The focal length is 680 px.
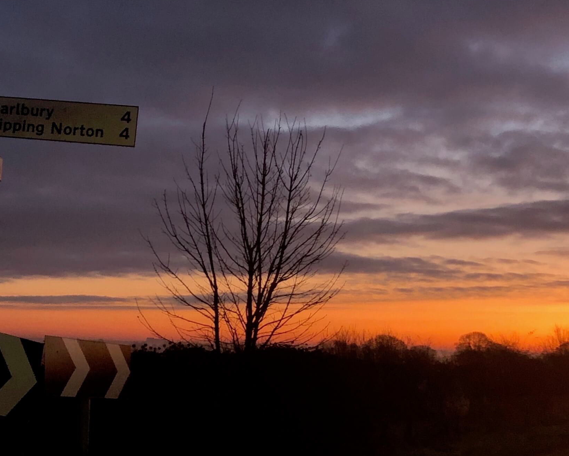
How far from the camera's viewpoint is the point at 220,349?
38.0 feet

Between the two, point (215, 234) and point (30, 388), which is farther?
point (215, 234)

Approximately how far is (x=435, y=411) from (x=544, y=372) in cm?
1393

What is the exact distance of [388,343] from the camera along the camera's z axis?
2092 cm

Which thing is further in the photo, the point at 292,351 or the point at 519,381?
the point at 519,381

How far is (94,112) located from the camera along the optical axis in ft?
16.4

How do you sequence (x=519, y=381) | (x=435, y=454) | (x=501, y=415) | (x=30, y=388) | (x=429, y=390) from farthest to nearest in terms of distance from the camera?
(x=519, y=381), (x=501, y=415), (x=429, y=390), (x=435, y=454), (x=30, y=388)

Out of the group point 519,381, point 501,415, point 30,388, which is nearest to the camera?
point 30,388

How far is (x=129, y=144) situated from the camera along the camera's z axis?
4.99 metres

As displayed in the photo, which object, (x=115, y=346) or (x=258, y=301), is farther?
(x=258, y=301)

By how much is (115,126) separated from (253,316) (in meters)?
7.32

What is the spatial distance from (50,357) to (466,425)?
14410mm

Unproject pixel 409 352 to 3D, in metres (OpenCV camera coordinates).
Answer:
(3.54, 3.51, 19.35)

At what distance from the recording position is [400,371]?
14.9m

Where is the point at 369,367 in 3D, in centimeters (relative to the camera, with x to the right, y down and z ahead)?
(166, 274, 1344)

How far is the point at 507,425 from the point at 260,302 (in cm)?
1057

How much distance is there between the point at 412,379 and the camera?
1527cm

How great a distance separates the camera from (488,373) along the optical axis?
22.9m

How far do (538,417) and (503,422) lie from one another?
279 centimetres

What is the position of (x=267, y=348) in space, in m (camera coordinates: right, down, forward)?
(-0.27, 1.96, 11.16)

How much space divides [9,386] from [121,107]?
2117 mm

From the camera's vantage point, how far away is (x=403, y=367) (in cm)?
1525

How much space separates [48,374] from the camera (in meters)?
4.99
